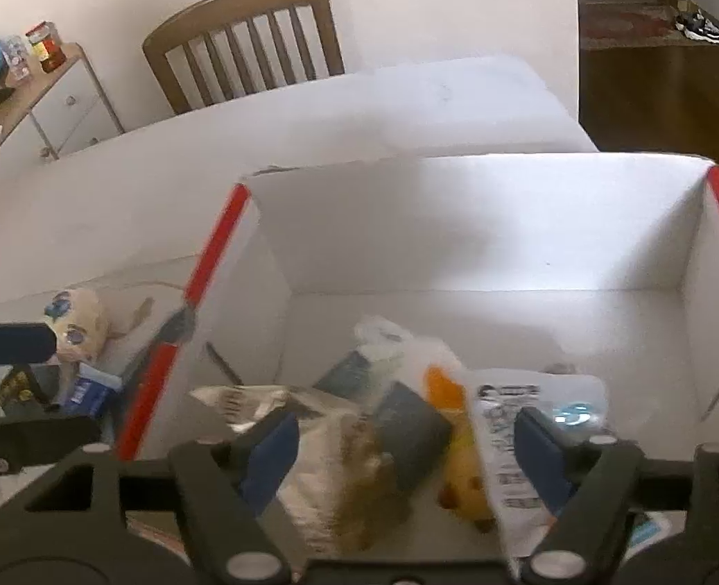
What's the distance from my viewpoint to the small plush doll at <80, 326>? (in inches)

It's roughly 14.9 inches from the lens.

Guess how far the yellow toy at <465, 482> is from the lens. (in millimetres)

It's roughly 217 millimetres from the lens.

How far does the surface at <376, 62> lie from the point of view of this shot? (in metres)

About 1.237 metres.

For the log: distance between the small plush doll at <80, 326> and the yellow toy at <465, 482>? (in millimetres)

324 millimetres or so.

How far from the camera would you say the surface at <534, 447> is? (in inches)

It's 4.4 inches away.

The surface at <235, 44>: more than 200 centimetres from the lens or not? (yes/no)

No

